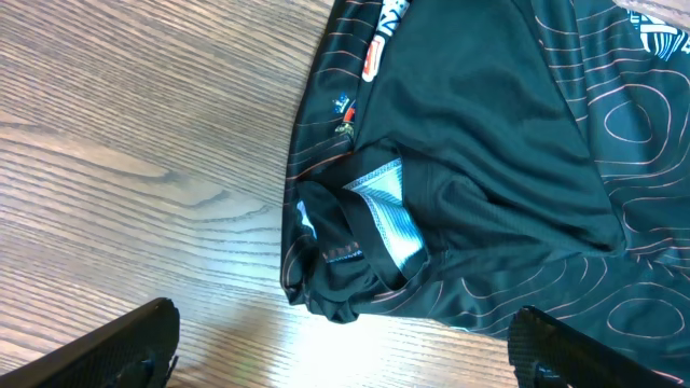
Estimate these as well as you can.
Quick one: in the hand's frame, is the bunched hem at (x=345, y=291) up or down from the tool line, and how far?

Down 96 mm

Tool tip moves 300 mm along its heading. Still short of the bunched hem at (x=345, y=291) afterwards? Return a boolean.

False

